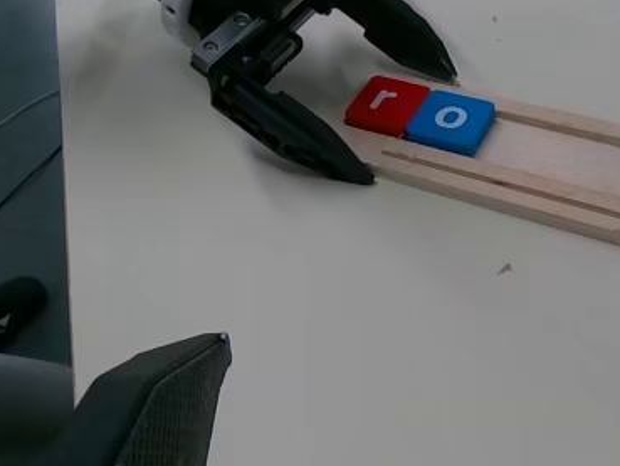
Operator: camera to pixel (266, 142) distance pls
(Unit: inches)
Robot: About 11.7 in.
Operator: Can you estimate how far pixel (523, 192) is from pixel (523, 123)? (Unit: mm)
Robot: About 48 mm.
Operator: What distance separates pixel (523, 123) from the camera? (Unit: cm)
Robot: About 30.1 cm.
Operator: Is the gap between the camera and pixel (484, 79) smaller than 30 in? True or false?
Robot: True.
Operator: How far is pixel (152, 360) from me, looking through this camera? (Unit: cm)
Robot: About 8.6 cm.
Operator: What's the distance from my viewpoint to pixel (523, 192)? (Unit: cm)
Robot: About 26.7 cm.
